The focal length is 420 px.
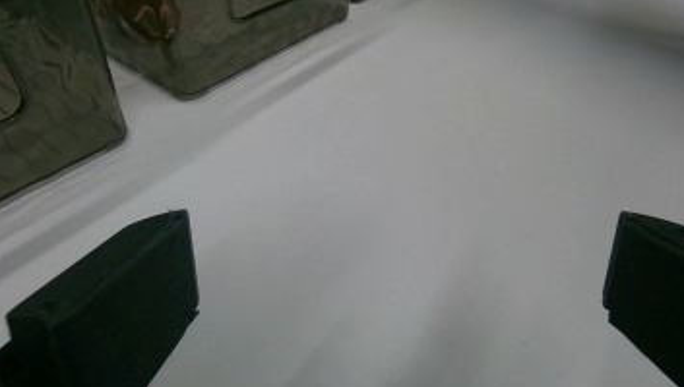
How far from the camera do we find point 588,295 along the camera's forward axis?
0.532 ft

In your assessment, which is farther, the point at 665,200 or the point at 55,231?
the point at 665,200

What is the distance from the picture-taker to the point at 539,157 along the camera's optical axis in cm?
21.9

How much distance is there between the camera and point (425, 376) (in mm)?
135

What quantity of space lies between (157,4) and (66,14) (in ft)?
0.143

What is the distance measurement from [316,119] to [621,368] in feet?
0.558

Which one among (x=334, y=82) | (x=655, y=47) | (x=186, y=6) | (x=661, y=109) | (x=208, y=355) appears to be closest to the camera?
(x=208, y=355)

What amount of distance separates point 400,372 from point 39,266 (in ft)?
0.422

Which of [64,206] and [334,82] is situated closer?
[64,206]

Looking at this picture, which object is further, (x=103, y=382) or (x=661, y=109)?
(x=661, y=109)

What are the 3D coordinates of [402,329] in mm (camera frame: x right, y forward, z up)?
(21, 145, -48)

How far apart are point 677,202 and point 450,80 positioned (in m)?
0.140

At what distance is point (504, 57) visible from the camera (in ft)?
0.960

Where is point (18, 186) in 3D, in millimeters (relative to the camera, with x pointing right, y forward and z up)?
(-124, 165, 3)

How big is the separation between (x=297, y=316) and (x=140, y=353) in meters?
0.078

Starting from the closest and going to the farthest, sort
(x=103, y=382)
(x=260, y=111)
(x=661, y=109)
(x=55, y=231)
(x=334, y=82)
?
(x=103, y=382)
(x=55, y=231)
(x=260, y=111)
(x=334, y=82)
(x=661, y=109)

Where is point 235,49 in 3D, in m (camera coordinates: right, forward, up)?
(-0.057, 0.226, 0.077)

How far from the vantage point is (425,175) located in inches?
7.89

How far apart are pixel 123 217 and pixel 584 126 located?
0.814ft

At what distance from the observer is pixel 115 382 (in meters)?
0.064

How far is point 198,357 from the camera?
0.435 ft

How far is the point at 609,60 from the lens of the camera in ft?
1.013

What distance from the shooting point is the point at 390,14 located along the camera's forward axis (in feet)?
1.046
